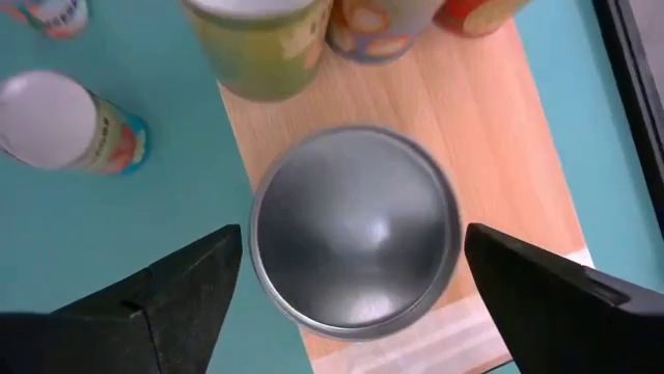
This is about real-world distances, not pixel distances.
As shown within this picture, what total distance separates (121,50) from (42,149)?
14.3 cm

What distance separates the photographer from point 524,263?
7.9 centimetres

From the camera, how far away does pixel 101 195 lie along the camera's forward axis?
1.046 ft

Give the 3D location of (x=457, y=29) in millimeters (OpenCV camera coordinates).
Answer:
(81, -98, 212)

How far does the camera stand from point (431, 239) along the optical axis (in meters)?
0.128

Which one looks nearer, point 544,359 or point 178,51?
point 544,359

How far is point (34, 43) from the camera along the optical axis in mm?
316

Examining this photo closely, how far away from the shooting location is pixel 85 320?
4.7 centimetres

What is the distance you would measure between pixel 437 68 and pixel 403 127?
0.045m

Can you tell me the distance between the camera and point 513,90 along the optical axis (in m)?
0.221

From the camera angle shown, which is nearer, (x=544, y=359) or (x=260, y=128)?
(x=544, y=359)

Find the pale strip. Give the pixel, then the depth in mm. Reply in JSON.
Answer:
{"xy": [436, 348], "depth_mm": 209}

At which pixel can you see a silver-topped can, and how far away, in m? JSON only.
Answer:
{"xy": [353, 239], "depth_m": 0.124}

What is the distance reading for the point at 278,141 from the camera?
20.0 cm

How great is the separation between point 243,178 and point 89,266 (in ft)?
0.541

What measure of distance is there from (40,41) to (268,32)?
0.333 meters

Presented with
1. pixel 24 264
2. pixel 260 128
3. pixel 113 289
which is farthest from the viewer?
pixel 24 264

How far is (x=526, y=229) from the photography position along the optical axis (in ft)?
0.719

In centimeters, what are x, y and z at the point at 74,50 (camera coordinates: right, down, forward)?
(-24.4, -12.9, 32.0)
